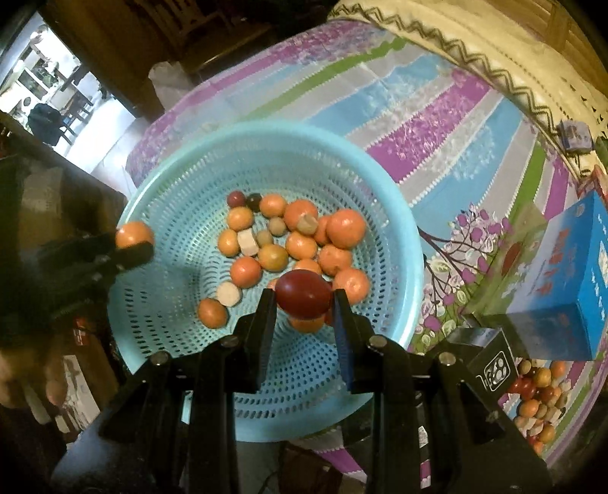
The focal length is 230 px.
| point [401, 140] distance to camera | 34.0 centimeters |
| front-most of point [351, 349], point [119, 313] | Point [351, 349] |
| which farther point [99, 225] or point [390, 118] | Point [99, 225] |
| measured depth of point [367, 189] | 23.8 centimeters |
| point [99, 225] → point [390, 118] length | 155.8 centimeters |
